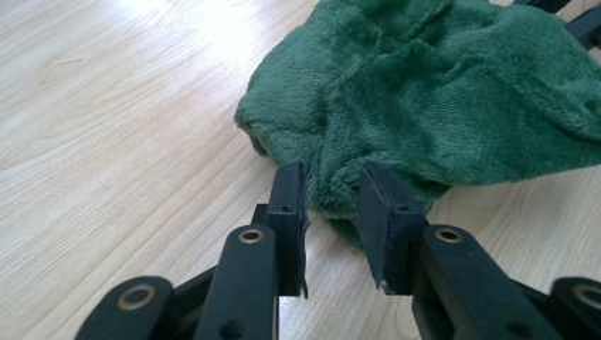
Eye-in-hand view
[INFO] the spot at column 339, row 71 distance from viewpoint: 131mm.
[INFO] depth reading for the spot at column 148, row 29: 246mm.
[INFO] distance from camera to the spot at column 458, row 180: 98mm.
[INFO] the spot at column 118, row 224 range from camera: 161mm.
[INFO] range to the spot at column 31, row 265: 153mm.
